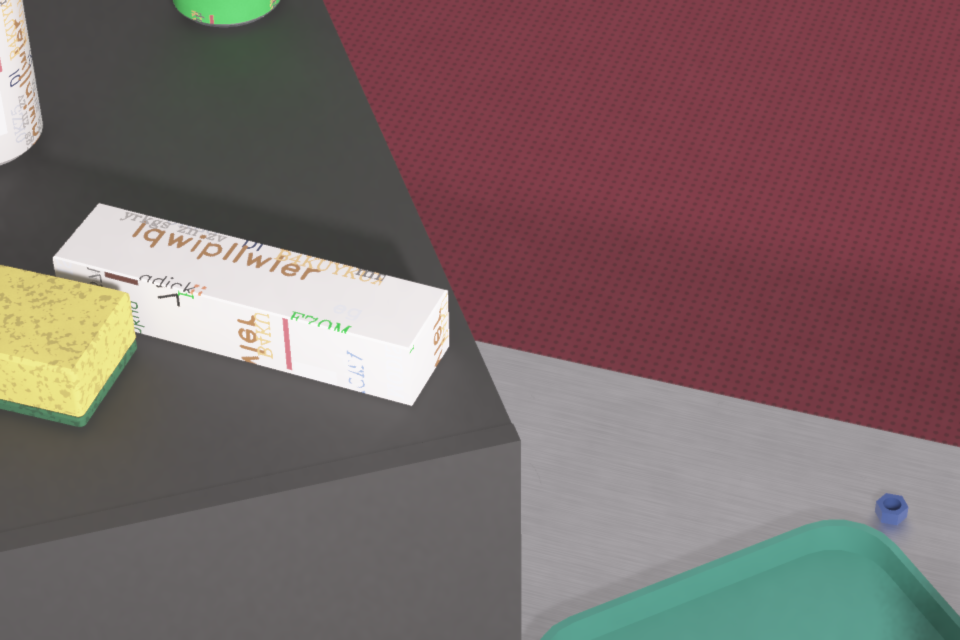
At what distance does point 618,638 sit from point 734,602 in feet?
0.275

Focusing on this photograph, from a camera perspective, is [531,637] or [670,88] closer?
[531,637]

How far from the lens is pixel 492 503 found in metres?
1.171

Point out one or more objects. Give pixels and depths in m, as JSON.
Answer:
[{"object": "box", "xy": [264, 302], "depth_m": 1.171}]

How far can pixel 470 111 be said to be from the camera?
132.67 inches

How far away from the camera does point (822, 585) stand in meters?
1.586

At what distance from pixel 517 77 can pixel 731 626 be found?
1954 mm

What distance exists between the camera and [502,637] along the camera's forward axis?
123.7 cm

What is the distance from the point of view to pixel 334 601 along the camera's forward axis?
1.183 meters

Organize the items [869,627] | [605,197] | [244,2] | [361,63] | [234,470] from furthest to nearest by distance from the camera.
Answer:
[361,63], [605,197], [869,627], [244,2], [234,470]

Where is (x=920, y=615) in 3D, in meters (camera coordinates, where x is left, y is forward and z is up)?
(-0.289, 1.565, -0.194)

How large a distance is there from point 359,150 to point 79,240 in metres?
0.188

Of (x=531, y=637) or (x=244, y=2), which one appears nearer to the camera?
(x=244, y=2)

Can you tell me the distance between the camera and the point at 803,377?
2.938 m

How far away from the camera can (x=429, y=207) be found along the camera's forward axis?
3205mm

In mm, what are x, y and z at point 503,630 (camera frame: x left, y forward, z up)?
(-12, 1234, -161)

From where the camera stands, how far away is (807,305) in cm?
304.1

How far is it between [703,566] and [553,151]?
1.773 meters
